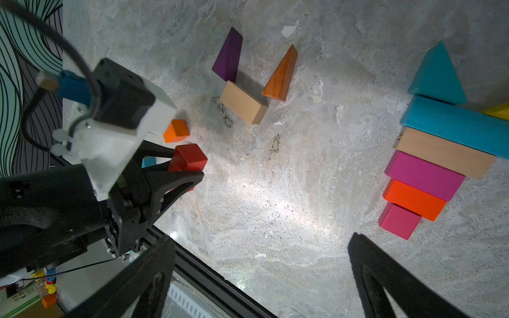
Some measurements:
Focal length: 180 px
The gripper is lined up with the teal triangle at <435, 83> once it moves 168 mm to the right and 70 mm up.
